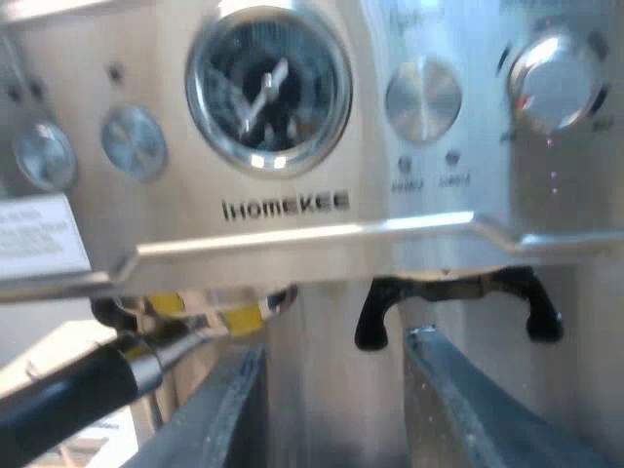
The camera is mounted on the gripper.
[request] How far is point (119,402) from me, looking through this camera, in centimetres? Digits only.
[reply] 19.2
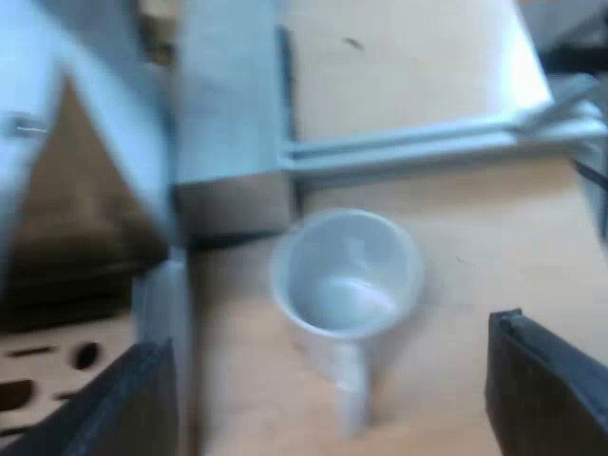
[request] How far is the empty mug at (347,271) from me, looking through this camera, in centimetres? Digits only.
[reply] 37.2
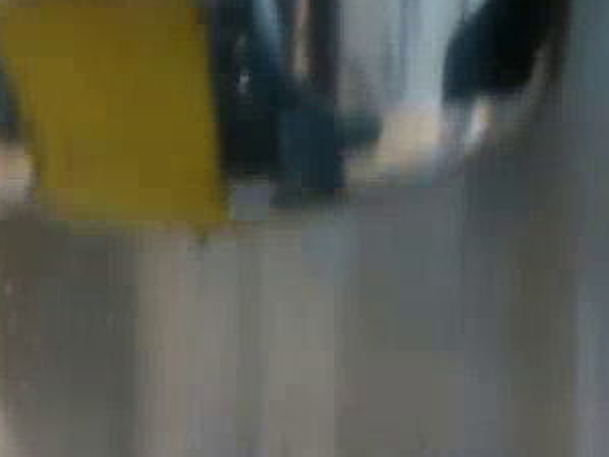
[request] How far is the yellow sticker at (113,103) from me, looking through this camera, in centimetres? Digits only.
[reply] 8.9
